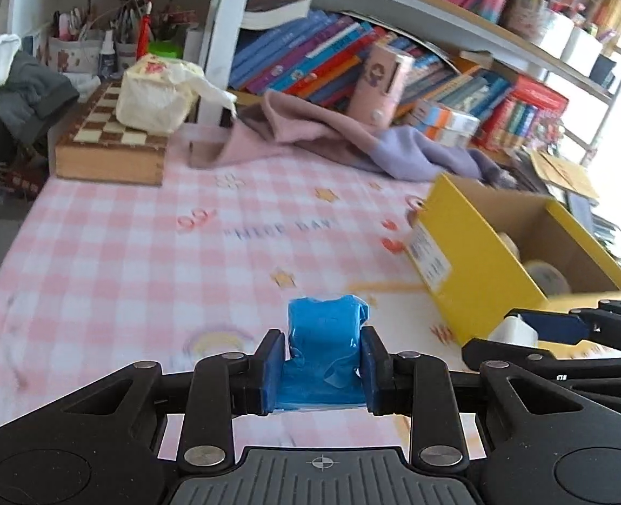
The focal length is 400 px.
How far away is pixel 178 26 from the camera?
668 mm

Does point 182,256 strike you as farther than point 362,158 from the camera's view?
No

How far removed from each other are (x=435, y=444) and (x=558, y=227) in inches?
23.39

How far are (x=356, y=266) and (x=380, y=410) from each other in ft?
1.246

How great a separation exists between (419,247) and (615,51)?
870 mm

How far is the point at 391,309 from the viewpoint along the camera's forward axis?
0.434m

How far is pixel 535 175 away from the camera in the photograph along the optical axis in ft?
2.519

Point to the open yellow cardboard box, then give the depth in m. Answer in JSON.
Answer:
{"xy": [464, 257], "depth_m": 0.419}

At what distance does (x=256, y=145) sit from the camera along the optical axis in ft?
1.951

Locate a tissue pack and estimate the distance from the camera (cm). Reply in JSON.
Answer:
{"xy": [156, 105], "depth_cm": 46.3}

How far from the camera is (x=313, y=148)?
2.208 ft

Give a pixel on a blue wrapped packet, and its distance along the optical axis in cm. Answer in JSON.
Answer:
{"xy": [324, 349], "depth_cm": 13.7}

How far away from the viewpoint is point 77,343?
0.954 ft

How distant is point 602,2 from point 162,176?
107.9 centimetres

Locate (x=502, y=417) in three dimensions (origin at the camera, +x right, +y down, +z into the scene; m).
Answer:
(0.039, 0.035, 0.072)

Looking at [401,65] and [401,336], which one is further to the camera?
[401,65]

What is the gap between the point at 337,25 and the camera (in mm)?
676

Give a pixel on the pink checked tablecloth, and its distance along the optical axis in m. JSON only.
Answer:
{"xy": [134, 257], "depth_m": 0.385}

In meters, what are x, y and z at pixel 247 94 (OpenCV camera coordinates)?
(-0.121, -0.297, 0.721)

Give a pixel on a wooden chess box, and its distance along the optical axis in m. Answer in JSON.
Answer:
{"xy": [113, 143], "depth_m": 0.447}

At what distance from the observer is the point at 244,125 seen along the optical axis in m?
0.588
